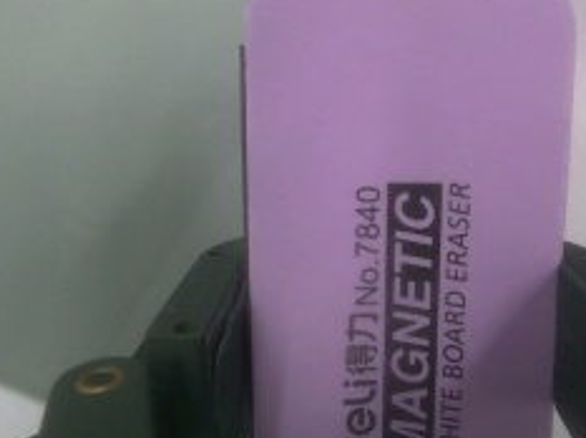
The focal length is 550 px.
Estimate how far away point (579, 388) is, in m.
0.081
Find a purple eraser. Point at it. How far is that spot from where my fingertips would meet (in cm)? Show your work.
Where the fingertips would meet: at (388, 280), depth ≈ 11.4 cm
Purple eraser: at (411, 59), depth ≈ 7.6 cm
Forward = object depth - fingertip depth = 7.6 - 11.4 = -3.8 cm
Right of the fingertips ≈ 0.0 cm
Down from the fingertips ≈ -3.3 cm
Distance = sqrt(forward^2 + right^2 + down^2) = sqrt((-3.8)^2 + 0.0^2 + (-3.3)^2) = 5.0 cm
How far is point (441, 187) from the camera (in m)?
0.081
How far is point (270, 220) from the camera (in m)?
0.083
